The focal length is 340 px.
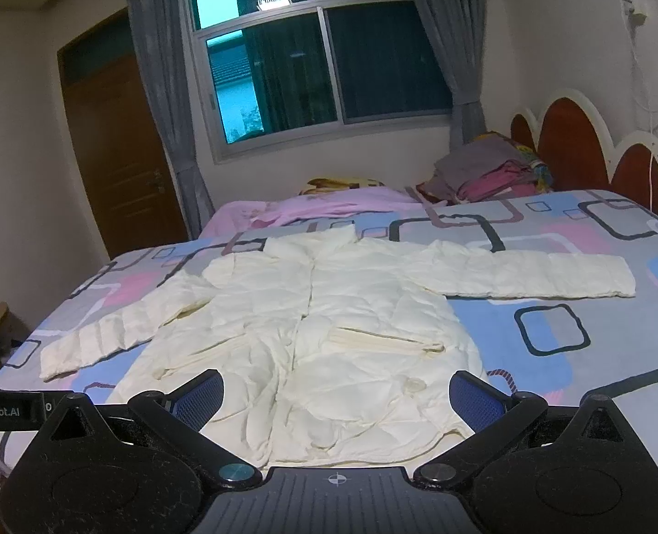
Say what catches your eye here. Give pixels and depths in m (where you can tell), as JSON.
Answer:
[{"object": "window", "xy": [320, 65]}, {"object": "brown door", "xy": [122, 157], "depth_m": 2.138}, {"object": "red headboard", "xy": [577, 143], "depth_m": 1.247}]

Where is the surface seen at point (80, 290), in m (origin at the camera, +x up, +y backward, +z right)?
(-0.057, -0.856, -0.765)

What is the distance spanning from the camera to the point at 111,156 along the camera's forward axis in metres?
2.128

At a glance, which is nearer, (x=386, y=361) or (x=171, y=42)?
(x=386, y=361)

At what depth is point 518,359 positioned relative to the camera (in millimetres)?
394

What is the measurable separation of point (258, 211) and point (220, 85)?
3.887ft

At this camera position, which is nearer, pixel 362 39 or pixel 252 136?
pixel 362 39

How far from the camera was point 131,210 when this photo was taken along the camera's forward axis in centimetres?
231.4

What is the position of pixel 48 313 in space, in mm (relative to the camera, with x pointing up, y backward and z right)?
(-285, -1837, -2013)

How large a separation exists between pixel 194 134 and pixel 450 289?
2.149 m

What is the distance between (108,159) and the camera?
7.020ft

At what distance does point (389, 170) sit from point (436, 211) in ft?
4.457

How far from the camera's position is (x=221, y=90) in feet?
6.743

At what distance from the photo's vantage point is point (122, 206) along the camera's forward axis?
7.560ft

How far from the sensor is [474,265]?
1.966ft

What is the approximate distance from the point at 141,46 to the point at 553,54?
2.459m

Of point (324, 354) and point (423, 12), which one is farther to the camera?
point (423, 12)

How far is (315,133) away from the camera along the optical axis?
213.6 centimetres
